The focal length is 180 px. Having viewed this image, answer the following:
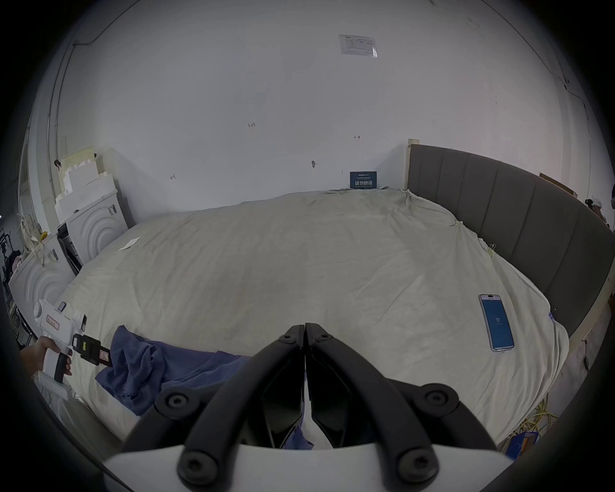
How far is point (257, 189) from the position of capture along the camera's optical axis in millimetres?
1079

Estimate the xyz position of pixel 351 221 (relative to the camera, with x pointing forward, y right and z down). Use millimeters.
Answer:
(658, 163, -92)

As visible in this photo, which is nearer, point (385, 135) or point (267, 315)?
point (267, 315)

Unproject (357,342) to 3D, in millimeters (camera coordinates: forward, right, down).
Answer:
(286, 89, 170)

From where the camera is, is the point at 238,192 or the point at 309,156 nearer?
the point at 309,156

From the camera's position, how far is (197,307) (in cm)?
36.7

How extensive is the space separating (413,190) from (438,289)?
2.461 feet

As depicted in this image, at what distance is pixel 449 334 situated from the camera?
254 mm

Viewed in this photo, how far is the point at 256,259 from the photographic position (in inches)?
20.16

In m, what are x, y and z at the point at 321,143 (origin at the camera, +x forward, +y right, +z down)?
(0.947, 0.080, -0.594)

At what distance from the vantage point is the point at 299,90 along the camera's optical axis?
0.774 metres

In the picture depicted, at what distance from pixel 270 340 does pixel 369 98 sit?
1.219 meters

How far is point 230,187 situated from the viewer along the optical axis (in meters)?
1.061

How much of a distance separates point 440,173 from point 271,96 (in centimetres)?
96.6

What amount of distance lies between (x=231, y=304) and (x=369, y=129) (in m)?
1.111

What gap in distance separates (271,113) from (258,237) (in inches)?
29.73

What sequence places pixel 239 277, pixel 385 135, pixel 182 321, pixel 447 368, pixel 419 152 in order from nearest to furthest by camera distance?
pixel 447 368 → pixel 182 321 → pixel 239 277 → pixel 419 152 → pixel 385 135

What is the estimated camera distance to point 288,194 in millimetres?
1039

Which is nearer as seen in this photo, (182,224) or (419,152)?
(419,152)

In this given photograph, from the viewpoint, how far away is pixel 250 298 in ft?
1.282

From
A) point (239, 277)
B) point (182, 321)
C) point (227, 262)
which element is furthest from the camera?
point (227, 262)

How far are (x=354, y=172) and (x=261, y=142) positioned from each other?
58.7 cm

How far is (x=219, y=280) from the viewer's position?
0.442 meters
